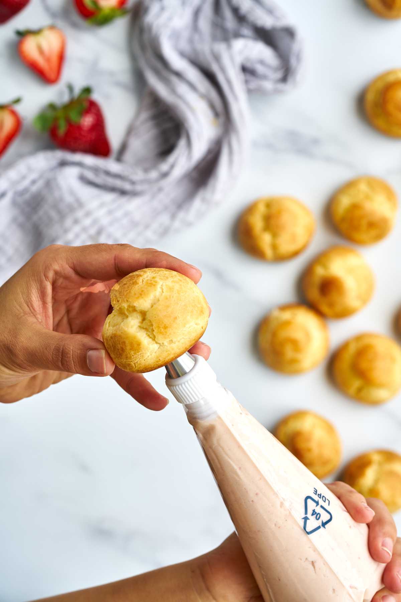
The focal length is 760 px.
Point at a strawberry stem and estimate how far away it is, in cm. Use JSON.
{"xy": [63, 112], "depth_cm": 52.3}
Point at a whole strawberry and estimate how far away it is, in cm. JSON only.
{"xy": [76, 124], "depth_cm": 52.2}
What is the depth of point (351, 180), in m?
0.539
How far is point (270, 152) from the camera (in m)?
0.541
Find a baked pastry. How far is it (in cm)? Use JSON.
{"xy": [154, 319], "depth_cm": 30.8}
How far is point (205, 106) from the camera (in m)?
0.525
